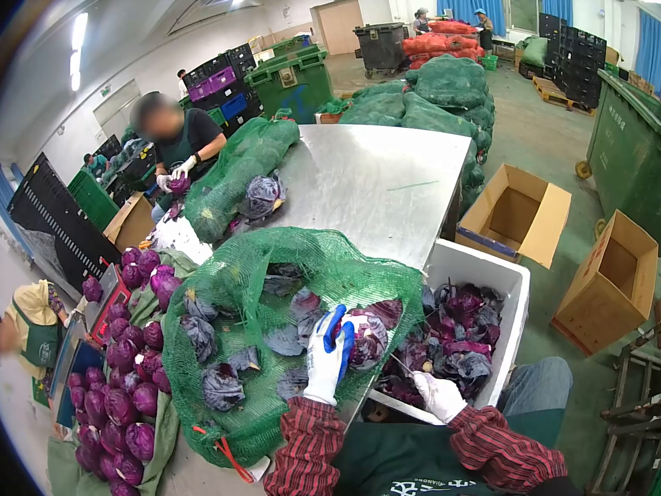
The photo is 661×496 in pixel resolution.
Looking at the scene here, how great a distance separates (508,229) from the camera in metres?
1.528

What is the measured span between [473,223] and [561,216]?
1.451ft

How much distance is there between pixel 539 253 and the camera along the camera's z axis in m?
0.780

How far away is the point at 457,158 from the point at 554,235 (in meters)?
0.545

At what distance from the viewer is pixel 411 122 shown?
1.302 metres

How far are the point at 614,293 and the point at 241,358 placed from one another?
56.30 inches

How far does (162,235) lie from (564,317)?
208.9 cm

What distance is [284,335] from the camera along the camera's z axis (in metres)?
0.574

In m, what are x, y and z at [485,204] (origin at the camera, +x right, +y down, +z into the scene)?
(0.728, -0.217, 1.079)

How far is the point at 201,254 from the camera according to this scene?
0.917 metres

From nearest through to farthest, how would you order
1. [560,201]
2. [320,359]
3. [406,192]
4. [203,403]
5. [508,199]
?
[320,359], [203,403], [406,192], [560,201], [508,199]

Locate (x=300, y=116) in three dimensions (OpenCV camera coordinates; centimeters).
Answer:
(-32.9, -126.9, 231.5)

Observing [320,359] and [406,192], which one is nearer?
[320,359]

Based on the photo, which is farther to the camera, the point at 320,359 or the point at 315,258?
the point at 315,258

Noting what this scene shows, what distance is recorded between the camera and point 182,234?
1.053m

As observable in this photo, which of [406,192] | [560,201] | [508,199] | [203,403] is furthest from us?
[508,199]

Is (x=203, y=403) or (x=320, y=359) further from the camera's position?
(x=203, y=403)

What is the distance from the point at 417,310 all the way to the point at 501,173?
42.45 inches

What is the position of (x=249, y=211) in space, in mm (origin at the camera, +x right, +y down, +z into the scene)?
(-273, -121, 841)

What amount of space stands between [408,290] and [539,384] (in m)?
0.381

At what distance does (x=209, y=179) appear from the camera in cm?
117.5

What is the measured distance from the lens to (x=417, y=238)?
648 mm

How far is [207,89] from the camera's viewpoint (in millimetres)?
2738
